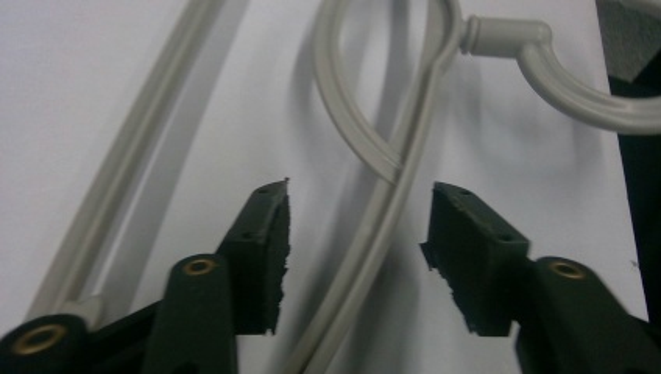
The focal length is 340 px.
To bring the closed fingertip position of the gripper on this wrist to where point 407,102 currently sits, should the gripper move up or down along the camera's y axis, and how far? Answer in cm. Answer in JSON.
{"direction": "up", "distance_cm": 4.3}

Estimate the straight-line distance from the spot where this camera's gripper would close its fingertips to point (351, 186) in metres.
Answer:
0.019

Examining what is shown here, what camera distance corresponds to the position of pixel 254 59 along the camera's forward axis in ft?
0.496

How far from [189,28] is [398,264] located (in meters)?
0.140

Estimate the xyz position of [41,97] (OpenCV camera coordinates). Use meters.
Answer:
(-0.121, -0.038, 0.140)

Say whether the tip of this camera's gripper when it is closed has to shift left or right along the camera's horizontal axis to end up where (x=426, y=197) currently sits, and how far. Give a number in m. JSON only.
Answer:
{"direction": "right", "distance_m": 0.027}

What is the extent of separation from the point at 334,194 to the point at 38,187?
0.111 m

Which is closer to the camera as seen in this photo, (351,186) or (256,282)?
(256,282)

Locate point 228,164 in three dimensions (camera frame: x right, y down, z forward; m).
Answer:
(-0.040, -0.009, 0.132)

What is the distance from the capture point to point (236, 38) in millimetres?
155

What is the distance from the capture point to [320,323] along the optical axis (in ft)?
0.352

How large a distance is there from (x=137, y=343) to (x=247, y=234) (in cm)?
2.7

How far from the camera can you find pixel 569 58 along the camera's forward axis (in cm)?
15.7

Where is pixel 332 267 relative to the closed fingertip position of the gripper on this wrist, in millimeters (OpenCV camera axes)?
(-9, 21, 6)

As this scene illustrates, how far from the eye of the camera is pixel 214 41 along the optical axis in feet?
0.506

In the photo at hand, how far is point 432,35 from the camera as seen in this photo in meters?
0.152

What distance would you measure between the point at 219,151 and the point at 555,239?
133 mm

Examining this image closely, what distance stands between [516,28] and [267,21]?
107 mm

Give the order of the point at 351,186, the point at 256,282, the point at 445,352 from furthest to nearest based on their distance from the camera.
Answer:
the point at 351,186
the point at 445,352
the point at 256,282

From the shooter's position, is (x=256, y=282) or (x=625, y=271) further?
(x=625, y=271)

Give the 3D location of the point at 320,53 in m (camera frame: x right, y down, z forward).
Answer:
(-0.004, -0.058, 0.146)

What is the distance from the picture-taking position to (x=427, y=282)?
0.118 metres

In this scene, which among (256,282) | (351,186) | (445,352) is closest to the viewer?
(256,282)

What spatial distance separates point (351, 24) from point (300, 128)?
0.203 feet

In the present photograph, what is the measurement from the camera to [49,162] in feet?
0.425

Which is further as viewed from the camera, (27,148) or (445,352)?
(27,148)

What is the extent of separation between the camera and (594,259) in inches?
4.86
